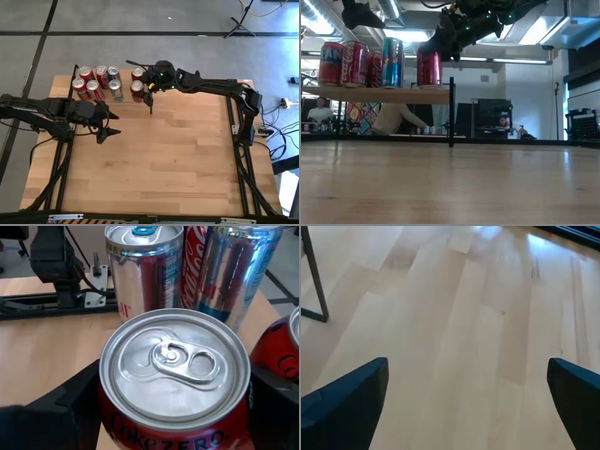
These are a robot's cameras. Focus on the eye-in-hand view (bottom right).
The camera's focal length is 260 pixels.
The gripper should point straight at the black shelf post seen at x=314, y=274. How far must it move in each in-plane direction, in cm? Left: 15.7 cm, up: 0.6 cm
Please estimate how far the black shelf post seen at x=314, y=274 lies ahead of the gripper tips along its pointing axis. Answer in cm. 19.9 cm
